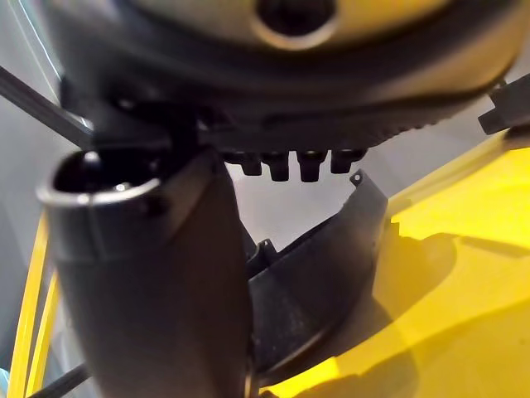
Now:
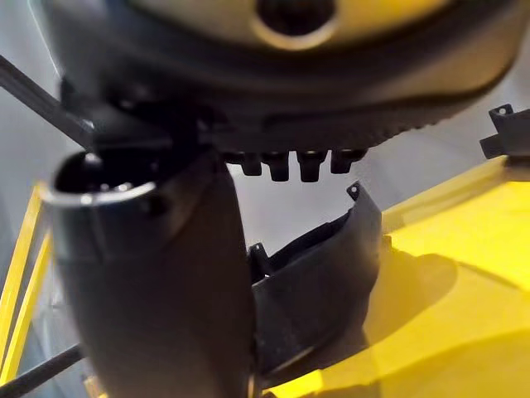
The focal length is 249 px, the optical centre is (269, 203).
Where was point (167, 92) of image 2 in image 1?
on the gripper
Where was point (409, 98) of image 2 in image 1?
on the gripper
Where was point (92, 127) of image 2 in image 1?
on the gripper
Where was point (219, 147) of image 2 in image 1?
on the gripper
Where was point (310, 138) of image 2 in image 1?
on the gripper
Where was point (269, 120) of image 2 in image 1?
on the gripper
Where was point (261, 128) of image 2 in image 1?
on the gripper
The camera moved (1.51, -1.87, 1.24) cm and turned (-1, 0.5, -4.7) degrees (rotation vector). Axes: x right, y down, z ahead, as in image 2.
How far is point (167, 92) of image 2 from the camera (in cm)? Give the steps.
Match in image 1: it moves with the camera, so can't triangulate
Depth by eye: about 5.0 cm
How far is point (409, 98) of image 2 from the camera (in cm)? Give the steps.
Match in image 1: it moves with the camera, so can't triangulate
Depth by eye: about 5.5 cm
